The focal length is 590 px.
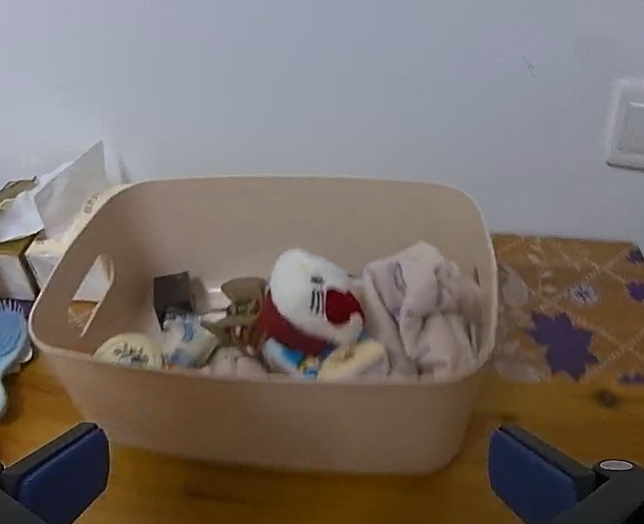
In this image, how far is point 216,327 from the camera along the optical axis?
445 millimetres

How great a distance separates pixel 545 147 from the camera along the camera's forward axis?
0.523m

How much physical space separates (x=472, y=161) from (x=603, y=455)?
0.956 feet

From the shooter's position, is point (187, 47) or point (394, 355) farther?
point (187, 47)

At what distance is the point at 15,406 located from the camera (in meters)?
0.443

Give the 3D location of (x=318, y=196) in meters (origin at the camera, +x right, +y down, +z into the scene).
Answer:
(-0.003, -0.051, 0.464)

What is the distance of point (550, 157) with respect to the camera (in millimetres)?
528

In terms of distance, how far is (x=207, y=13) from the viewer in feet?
1.589

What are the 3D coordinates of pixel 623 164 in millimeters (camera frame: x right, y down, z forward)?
(290, -96, 517)

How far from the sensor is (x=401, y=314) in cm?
34.5

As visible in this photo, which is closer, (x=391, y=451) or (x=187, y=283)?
(x=391, y=451)

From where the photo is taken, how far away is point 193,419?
0.332 meters

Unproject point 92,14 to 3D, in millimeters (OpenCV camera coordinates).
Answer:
(-211, -231, 491)

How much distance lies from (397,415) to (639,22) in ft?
1.299

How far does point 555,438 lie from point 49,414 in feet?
1.284

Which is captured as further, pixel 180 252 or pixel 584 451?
pixel 180 252

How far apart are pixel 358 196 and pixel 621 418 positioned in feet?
0.871

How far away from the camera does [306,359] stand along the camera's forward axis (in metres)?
0.335

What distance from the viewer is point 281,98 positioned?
0.528 metres

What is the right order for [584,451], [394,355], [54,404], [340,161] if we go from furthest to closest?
[340,161]
[54,404]
[584,451]
[394,355]

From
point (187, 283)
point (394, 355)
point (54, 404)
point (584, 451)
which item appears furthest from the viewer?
point (187, 283)

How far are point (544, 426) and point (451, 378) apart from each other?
160 mm

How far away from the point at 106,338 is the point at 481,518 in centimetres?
31.0
